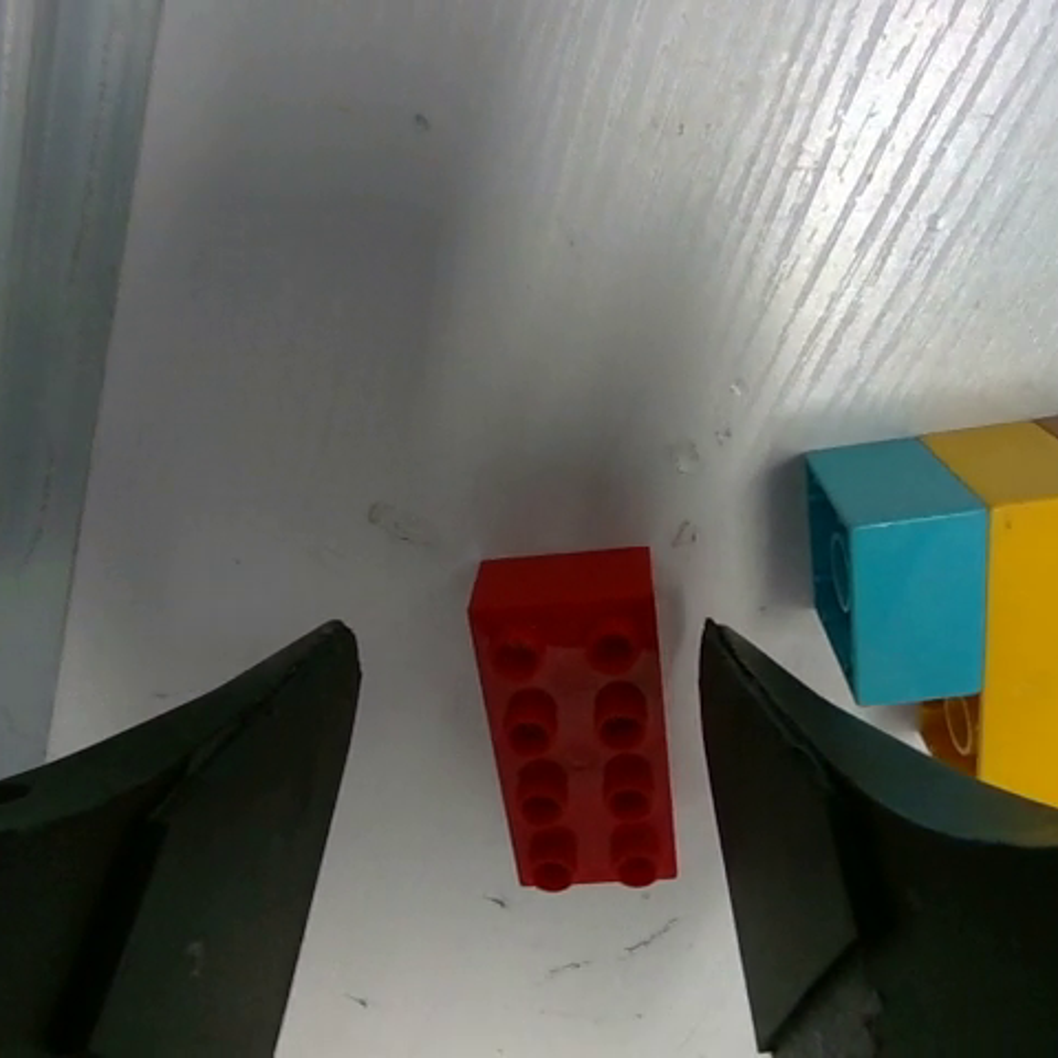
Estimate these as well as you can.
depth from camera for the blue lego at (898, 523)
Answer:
Approximately 12.1 cm
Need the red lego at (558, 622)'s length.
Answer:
Approximately 6.3 cm
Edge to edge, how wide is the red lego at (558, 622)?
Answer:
Approximately 3.0 cm
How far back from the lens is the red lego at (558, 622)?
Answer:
Approximately 14.3 cm
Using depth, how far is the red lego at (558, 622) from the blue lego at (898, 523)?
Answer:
Approximately 5.5 cm
